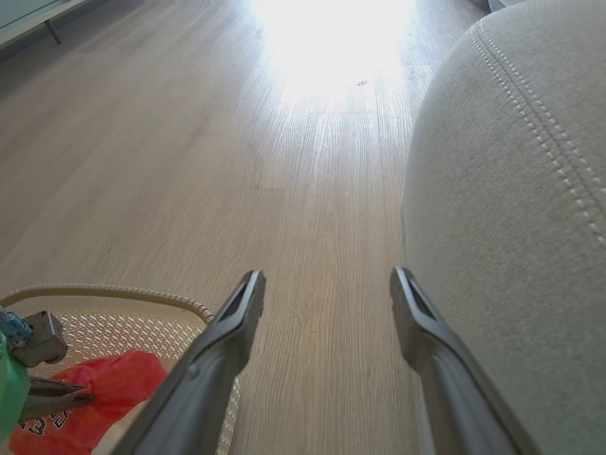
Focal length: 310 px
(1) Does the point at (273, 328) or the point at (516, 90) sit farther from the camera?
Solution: The point at (273, 328) is further.
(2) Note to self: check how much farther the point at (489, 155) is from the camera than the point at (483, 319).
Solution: 27 millimetres behind.
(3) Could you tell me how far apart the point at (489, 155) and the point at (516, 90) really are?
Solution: I get 43 millimetres.
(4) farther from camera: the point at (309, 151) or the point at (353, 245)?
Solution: Probably the point at (309, 151).
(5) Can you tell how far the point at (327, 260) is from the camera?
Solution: About 516 millimetres.
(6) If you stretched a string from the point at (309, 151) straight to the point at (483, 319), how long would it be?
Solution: 603 millimetres or so.
